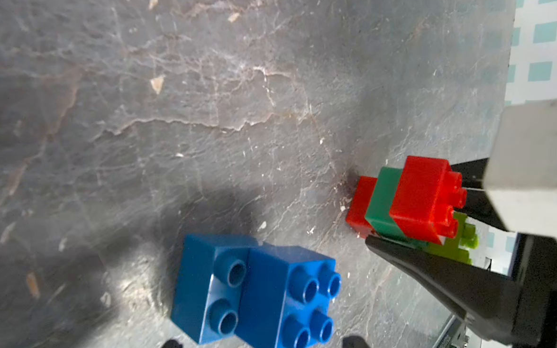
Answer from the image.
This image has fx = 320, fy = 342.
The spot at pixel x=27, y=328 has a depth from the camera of 83 mm.
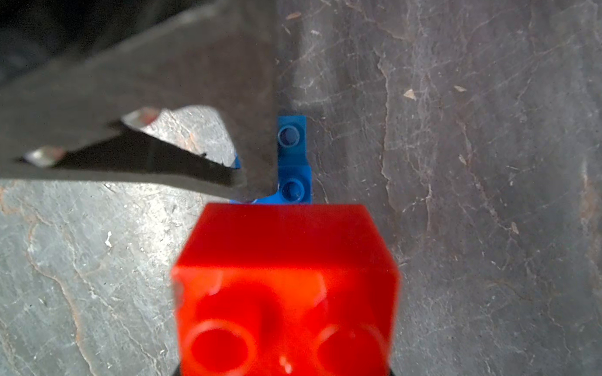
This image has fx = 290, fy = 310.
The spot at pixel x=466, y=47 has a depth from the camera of 138 mm.
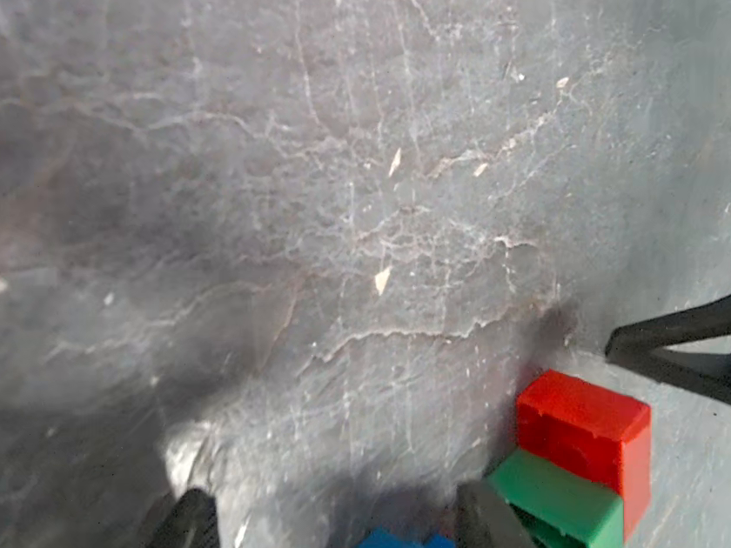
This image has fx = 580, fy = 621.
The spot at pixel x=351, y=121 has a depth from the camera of 115 mm.
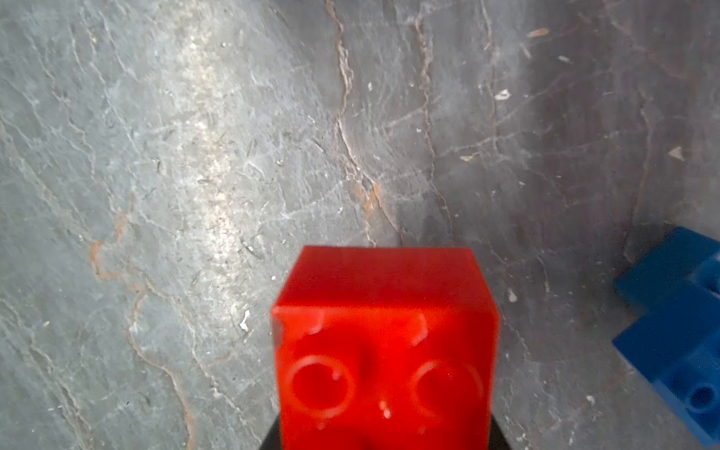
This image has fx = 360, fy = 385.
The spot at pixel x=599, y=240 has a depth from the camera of 132 mm.
